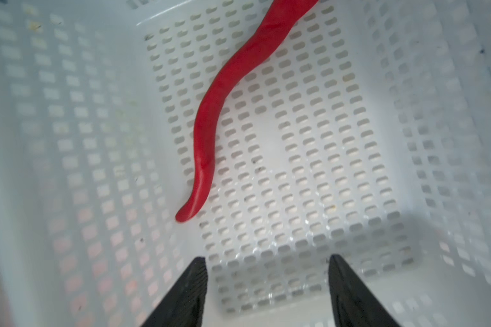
Q1. If a spotlight crossed the photo starting at the right edge, would it light the white basket seen at (390, 143) before or after lighting the centre?
A1. before

Q2. Compared with panning right, does panning the camera left carry more or less chance of the white basket seen at (390, 143) blocking the middle of the view?
A2. less

